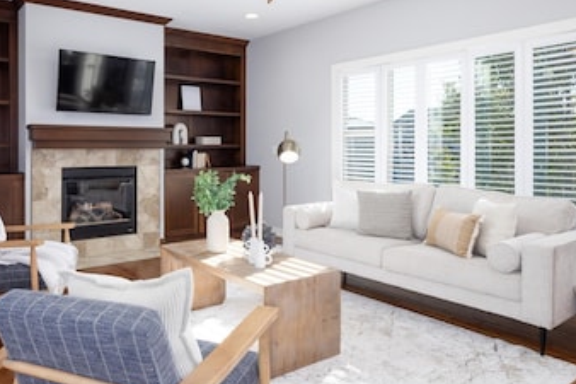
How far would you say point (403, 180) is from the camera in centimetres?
499

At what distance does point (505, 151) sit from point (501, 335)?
160 centimetres

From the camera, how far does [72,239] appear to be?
15.6 ft

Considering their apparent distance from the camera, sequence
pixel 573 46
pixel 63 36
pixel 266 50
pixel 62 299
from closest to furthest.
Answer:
pixel 62 299
pixel 573 46
pixel 63 36
pixel 266 50

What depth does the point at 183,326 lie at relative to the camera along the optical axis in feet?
4.55

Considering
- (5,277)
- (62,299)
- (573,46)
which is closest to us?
(62,299)

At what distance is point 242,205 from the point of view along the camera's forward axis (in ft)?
21.3

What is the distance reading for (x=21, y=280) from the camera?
2.84 meters

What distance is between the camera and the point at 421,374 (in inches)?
106

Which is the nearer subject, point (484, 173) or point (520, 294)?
point (520, 294)

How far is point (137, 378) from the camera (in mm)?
1201

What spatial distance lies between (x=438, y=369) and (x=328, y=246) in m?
1.55

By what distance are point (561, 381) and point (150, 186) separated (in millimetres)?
3974

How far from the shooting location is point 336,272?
9.44ft

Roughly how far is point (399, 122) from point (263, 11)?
1877 millimetres

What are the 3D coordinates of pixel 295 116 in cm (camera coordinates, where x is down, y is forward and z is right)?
(-93, 600, 7)

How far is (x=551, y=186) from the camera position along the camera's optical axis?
4.01 m

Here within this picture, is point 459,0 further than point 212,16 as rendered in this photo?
No

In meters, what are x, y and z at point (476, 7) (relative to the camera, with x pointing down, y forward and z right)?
(-1.58, 4.28, 1.58)

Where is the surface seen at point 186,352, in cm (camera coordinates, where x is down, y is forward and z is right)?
(45, 139, -29)

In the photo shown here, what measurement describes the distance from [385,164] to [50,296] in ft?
13.8

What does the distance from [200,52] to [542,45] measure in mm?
4131

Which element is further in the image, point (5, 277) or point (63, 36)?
point (63, 36)
